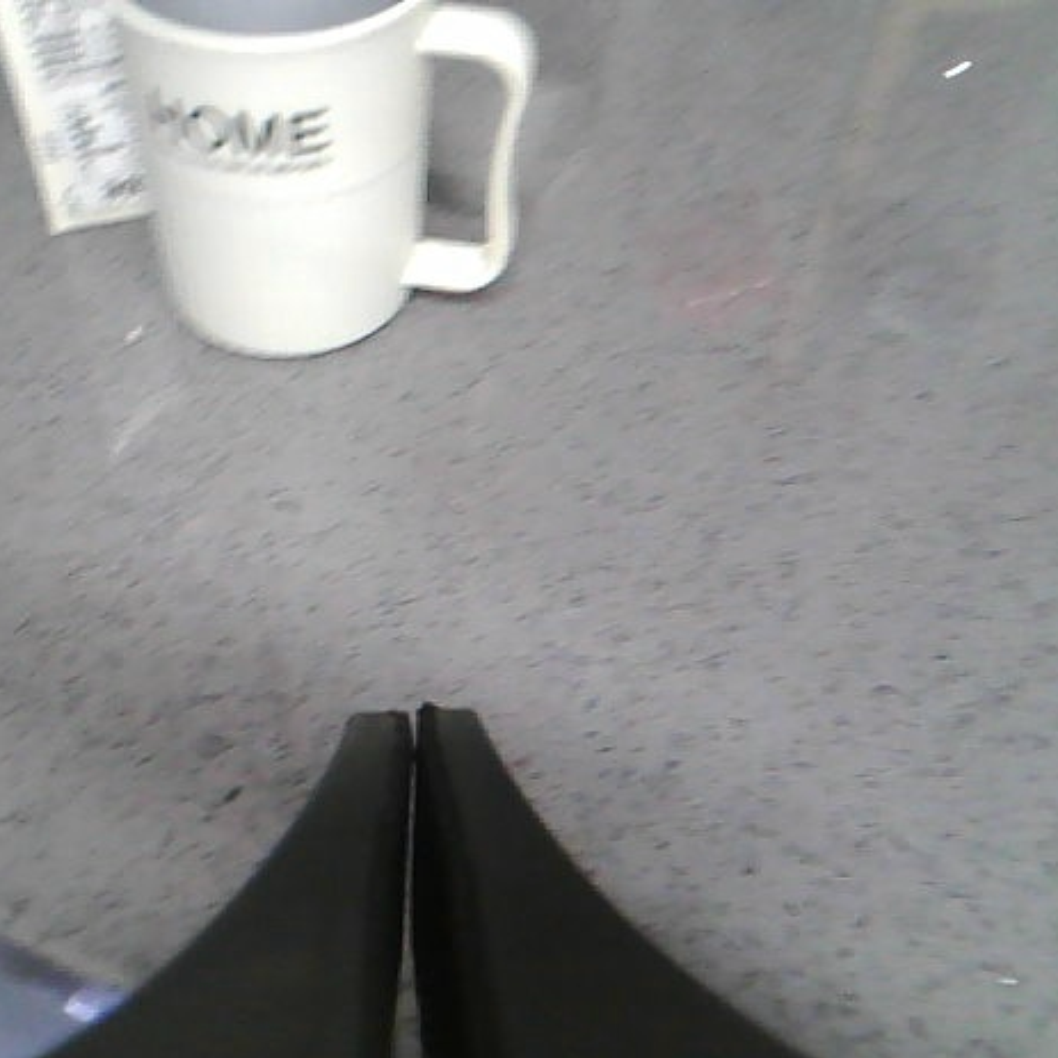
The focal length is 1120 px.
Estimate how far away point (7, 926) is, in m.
0.22
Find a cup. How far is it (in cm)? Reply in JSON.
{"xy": [282, 113], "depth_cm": 26.8}
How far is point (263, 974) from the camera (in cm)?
6.8
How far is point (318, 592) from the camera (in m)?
0.28
